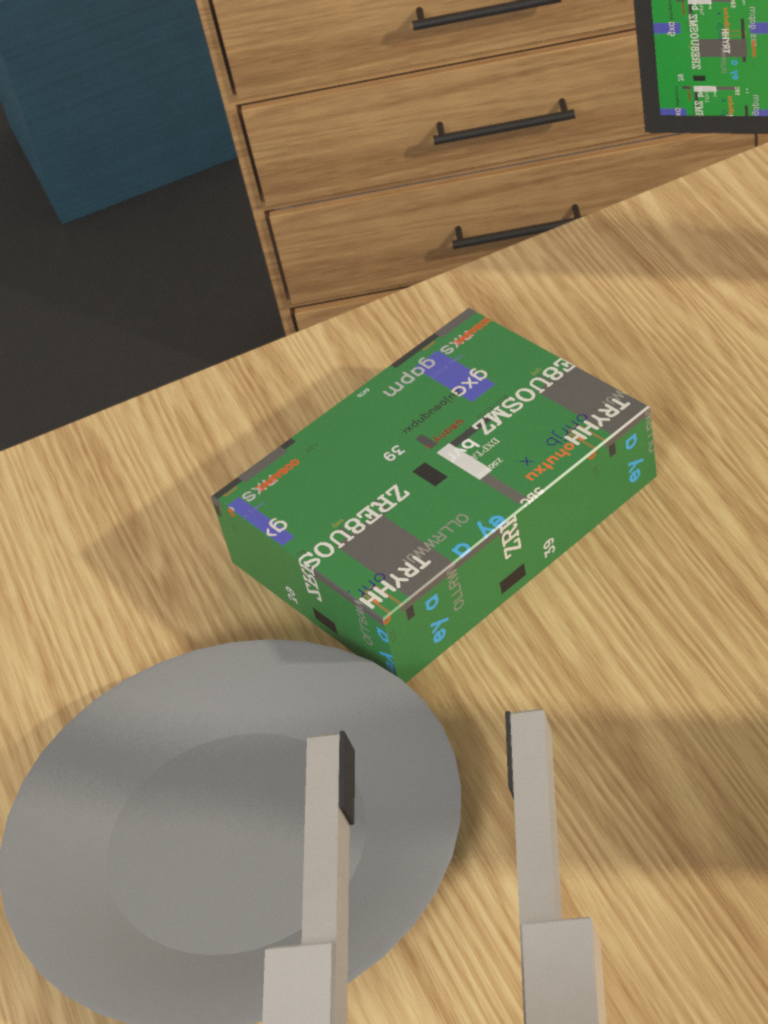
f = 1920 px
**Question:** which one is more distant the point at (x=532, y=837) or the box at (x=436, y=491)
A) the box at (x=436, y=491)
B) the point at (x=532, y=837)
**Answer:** A

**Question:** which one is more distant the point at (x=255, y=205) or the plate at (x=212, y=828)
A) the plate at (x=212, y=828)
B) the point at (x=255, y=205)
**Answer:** B

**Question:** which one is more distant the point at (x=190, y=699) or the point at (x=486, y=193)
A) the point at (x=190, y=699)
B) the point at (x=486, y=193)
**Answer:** B

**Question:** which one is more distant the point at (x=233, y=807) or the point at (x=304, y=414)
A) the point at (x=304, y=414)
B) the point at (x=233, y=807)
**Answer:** A

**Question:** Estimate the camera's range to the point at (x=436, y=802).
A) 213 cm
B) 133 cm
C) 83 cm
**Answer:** C

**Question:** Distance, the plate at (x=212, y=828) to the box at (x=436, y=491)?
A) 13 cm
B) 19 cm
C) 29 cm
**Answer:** B

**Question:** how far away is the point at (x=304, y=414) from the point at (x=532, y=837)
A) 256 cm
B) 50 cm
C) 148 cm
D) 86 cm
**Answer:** B

